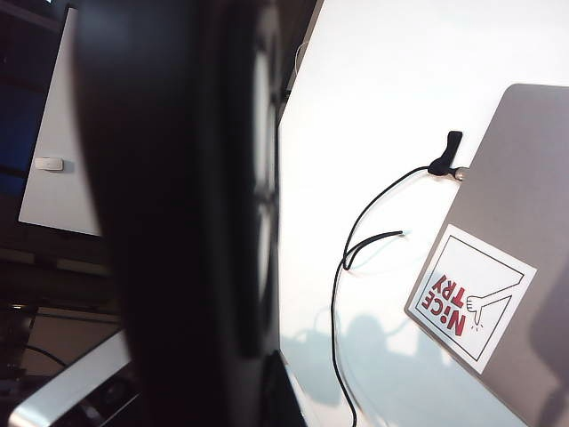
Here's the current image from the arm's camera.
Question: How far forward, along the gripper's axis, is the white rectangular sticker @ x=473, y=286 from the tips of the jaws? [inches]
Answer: 7.6 inches

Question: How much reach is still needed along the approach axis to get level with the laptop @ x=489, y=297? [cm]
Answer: 17.8 centimeters

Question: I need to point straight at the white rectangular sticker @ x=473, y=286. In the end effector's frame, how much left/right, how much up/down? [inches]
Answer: right by 6.1 inches, down by 5.7 inches

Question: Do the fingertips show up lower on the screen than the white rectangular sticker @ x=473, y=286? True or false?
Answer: true

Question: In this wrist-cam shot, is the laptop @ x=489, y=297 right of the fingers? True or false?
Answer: true

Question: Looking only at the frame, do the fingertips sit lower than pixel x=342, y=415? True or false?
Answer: false

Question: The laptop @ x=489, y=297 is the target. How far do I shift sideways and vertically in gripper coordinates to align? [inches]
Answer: right by 6.4 inches, down by 5.6 inches

